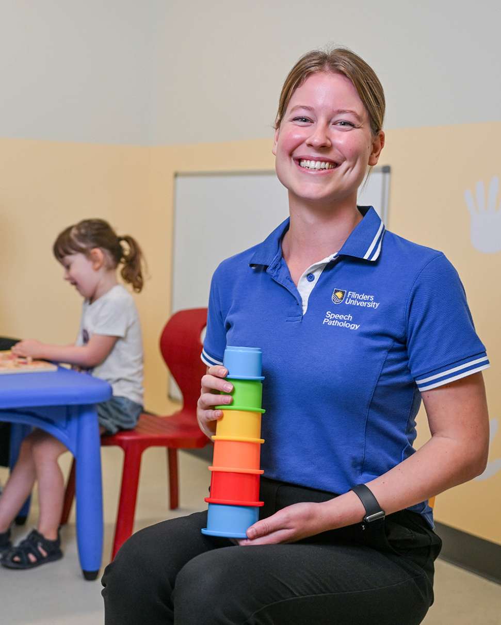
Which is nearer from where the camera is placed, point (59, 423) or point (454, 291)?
point (454, 291)

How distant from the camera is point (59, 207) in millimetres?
3768

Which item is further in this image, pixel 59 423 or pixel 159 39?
pixel 159 39

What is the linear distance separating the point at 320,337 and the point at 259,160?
81.2 inches

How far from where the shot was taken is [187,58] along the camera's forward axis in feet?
12.1

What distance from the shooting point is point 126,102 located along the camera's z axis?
3.91m

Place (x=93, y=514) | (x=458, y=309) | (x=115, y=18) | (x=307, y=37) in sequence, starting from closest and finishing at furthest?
(x=458, y=309)
(x=93, y=514)
(x=307, y=37)
(x=115, y=18)

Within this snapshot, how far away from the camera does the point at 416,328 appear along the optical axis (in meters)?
1.22

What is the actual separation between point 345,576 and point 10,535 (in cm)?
169

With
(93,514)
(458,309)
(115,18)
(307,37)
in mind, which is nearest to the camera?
(458,309)

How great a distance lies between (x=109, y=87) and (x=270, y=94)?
3.41ft

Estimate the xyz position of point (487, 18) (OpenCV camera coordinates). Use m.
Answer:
(0.68, -0.85, 2.34)

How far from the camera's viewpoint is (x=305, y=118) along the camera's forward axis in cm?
137

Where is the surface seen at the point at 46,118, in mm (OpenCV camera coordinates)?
(-934, -886, 3709)

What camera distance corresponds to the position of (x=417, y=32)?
2551 mm

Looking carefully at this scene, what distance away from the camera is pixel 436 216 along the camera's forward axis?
2520 mm

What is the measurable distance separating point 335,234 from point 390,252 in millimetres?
116

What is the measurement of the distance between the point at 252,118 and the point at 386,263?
2.11 meters

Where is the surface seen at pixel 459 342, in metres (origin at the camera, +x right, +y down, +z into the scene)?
(0.31, 0.04, 1.21)

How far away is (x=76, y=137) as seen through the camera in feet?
12.4

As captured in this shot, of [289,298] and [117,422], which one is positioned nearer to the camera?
[289,298]

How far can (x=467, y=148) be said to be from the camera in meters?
2.41

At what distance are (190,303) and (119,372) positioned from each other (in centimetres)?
104
